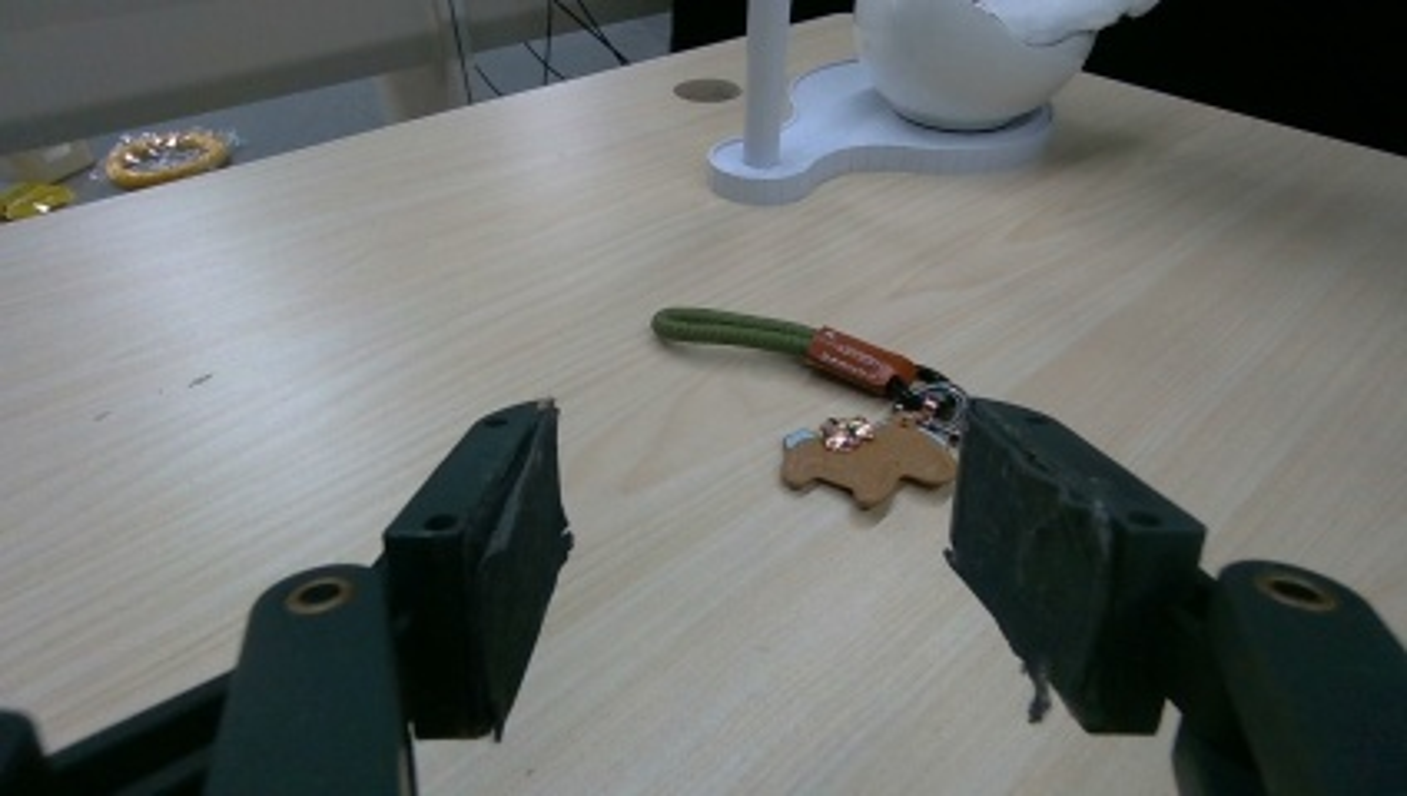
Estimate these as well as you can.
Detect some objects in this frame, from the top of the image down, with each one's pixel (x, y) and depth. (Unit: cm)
1. white robot base: [841, 124], 42.9 cm
2. yellow object: [144, 160], 171.9 cm
3. green strap keychain: [930, 396], 25.8 cm

